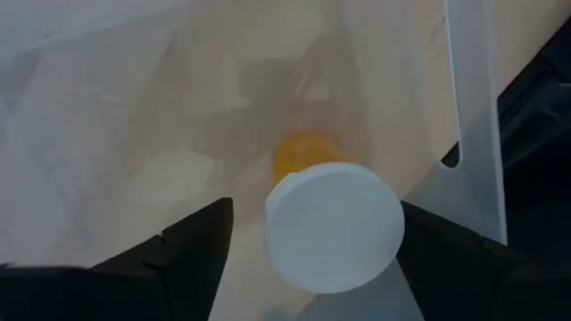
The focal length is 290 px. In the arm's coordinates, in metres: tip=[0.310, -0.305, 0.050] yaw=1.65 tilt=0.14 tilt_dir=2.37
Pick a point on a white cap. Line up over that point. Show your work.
White cap: at (335, 217)
Spot straight below the gripper: (314, 213)
Gap right in the image ≈ 0.003 m
Gap up in the image ≈ 0.008 m
Image right, in the arm's axes = (cos(yaw), sin(yaw)) = (cos(1.65), sin(1.65)) = (-0.079, 0.997)
Image up, in the arm's axes = (-sin(yaw), cos(yaw)) = (-0.997, -0.079)
Move = gap right × image right + gap up × image up = 0.003 × (-0.079, 0.997) + 0.008 × (-0.997, -0.079) = (-0.008, 0.002) m
Goal = tip + move = (0.310, -0.305) + (-0.008, 0.002) = (0.302, -0.303) m
Distance to move = √((-0.008)² + 0.002²) = 0.008 m
Already lined up (within 0.02 m)? 0.008 < 0.02, so yes
